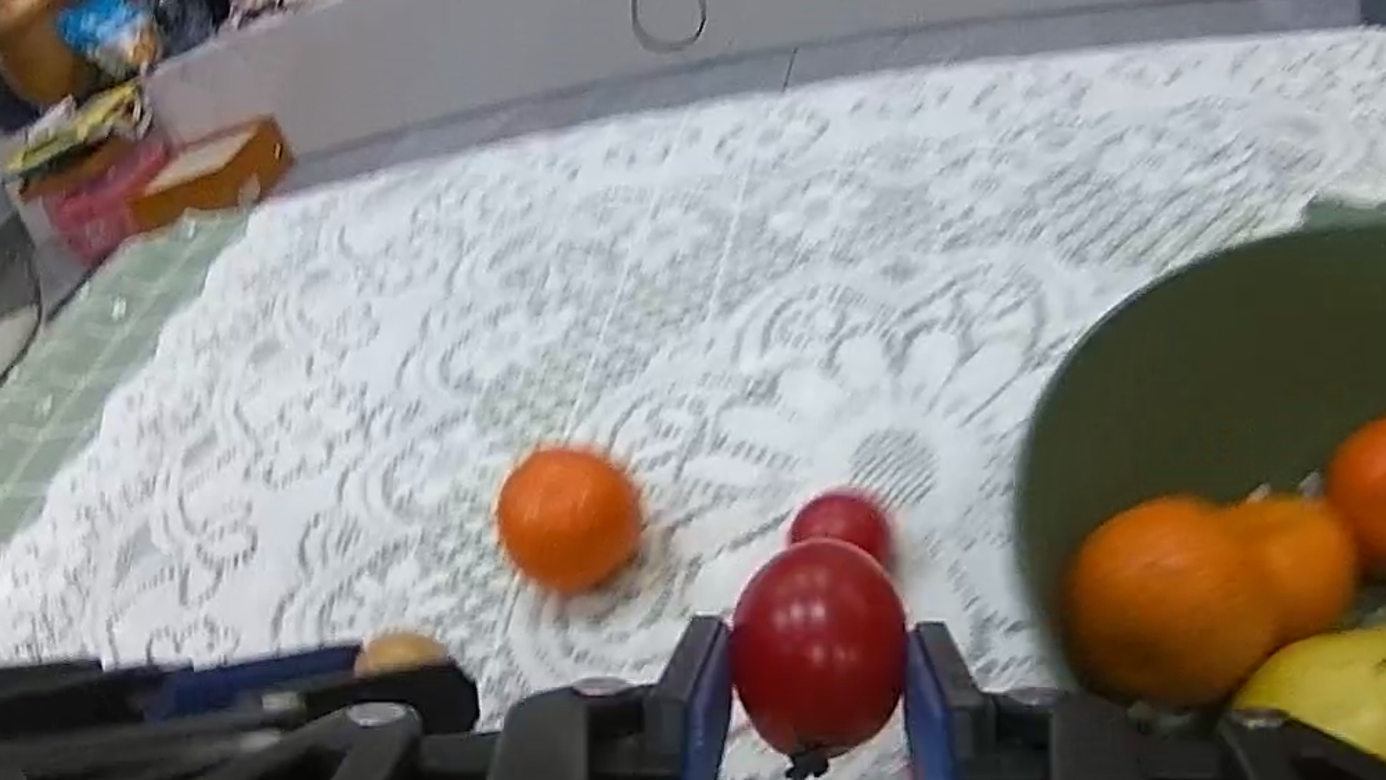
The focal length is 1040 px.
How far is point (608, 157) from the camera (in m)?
0.57
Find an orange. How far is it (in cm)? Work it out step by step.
Position in the image: (571, 521)
Edges: (523, 460), (613, 573)
Size in pixels = √((613 - 523)² + (573 - 460)²) = 144 px
Real size ≈ 4.5 cm
Distance = focal length · real size / size in pixels = 1040 · 4.5 / 144 = 32.5 cm
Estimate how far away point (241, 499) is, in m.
0.40
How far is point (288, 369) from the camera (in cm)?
47.6
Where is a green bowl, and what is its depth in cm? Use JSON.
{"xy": [1239, 365], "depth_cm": 26.2}
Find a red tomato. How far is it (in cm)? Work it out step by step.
Position in the image: (839, 509)
Edges: (800, 510), (892, 535)
Size in pixels = √((892 - 800)² + (535 - 510)²) = 95 px
Real size ≈ 2.7 cm
Distance = focal length · real size / size in pixels = 1040 · 2.7 / 95 = 29.6 cm
